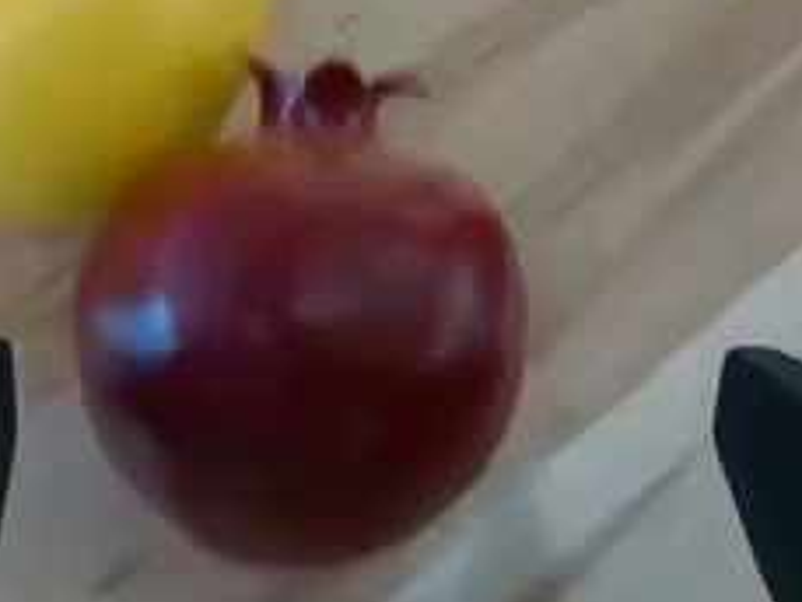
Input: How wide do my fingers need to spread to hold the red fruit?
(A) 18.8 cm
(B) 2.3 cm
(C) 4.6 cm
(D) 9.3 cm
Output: C
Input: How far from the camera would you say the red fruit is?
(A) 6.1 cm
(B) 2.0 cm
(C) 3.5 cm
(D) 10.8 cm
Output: D
